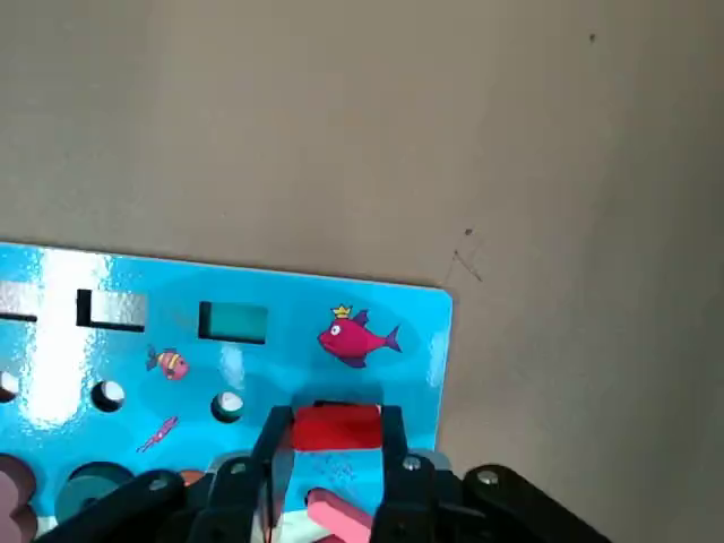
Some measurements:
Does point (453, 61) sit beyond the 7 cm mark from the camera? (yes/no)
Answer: yes
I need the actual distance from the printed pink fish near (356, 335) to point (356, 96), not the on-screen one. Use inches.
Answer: 3.7 in
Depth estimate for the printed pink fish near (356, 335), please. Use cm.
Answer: 17.6 cm
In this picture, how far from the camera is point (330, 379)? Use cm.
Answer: 17.8 cm
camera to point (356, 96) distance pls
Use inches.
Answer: 6.6 in
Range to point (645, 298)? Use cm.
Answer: 17.9 cm
